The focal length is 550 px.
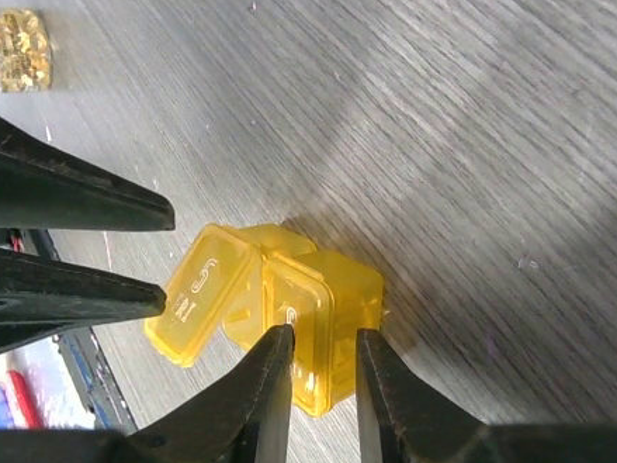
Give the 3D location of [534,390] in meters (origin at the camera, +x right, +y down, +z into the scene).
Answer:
(0.050, 0.035, 0.118)

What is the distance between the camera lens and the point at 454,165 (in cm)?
12.5

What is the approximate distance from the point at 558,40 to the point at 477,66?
18 mm

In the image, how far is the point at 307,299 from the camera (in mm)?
141

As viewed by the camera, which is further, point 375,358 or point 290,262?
point 290,262

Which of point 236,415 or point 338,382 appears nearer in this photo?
point 236,415

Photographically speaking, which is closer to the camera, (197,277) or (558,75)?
(558,75)

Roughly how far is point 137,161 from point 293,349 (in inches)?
6.63

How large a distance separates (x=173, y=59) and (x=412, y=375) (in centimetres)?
17.2

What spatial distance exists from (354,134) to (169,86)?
115mm

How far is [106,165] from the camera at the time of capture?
317 millimetres

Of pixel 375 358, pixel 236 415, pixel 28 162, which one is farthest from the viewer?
pixel 28 162

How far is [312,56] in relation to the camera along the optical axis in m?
0.16

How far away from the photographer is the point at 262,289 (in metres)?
0.16

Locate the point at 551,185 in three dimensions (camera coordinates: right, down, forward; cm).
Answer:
(4.8, -0.9, 10.7)

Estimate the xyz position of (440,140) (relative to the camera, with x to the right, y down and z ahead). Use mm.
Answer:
(30, -21, 127)

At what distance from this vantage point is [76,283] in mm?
142

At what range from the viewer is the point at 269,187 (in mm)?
189

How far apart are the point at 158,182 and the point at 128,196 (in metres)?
0.11

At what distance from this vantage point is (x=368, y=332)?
0.14 meters

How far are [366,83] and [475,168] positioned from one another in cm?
3.9

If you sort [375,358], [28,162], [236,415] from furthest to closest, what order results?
[28,162], [375,358], [236,415]

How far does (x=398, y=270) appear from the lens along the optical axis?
14.6cm
